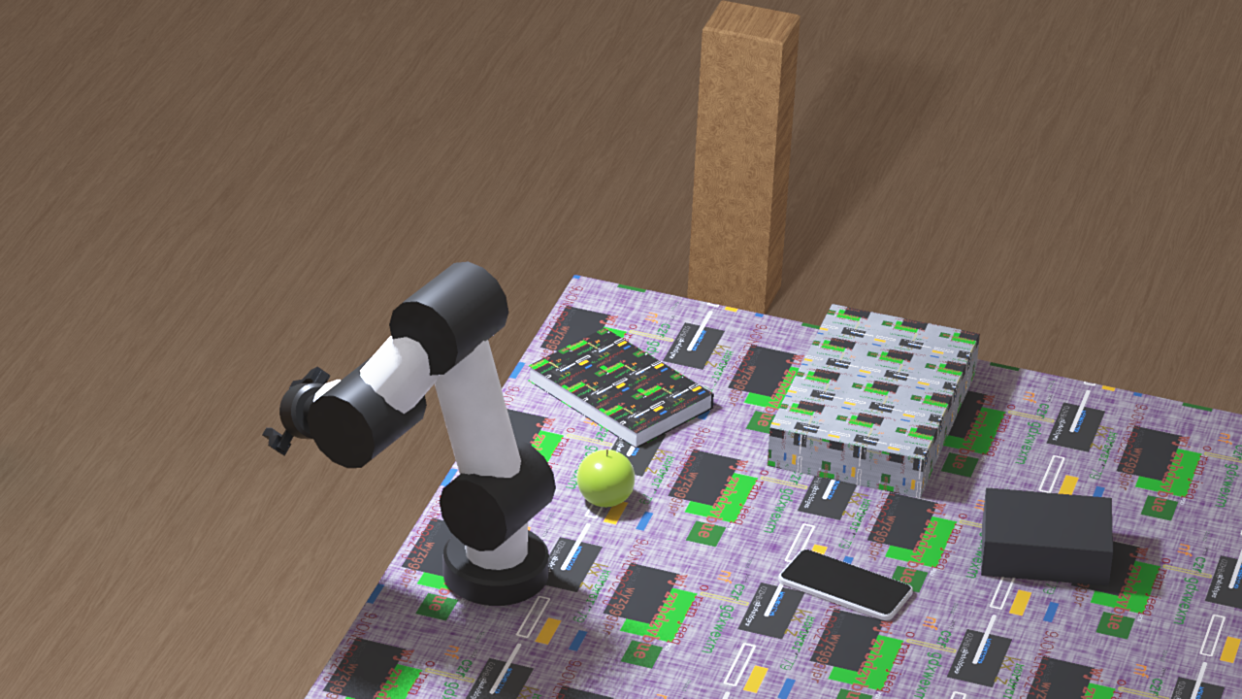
Query: Judging from the image, how far is the box at [873, 401] from the phone at [845, 584]? Use metres.
Result: 0.31 meters.
Query: In this picture, how far from the camera is the box at [873, 401]? Use metres.
Result: 4.84 meters.
Query: From this vantage point, how far off is the phone at [845, 584]? Use metres.
Result: 4.61 meters.
Query: Tell me how far into the scene the book at [620, 387] sits, measured from the camera. Use metres.
Result: 4.90 meters.
